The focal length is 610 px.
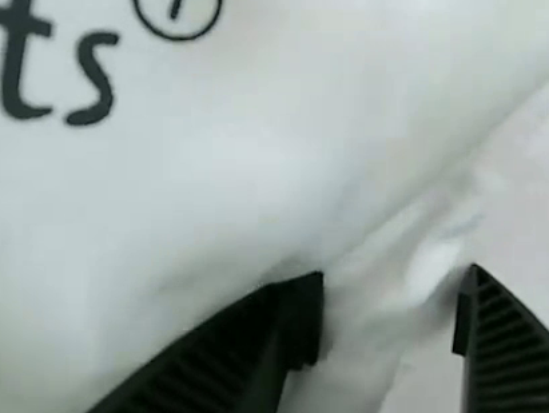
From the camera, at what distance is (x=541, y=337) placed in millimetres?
117

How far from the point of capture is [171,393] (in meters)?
0.11

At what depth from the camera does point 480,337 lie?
0.390ft

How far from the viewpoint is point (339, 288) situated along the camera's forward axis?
154mm

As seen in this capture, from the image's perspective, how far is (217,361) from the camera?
0.12 metres
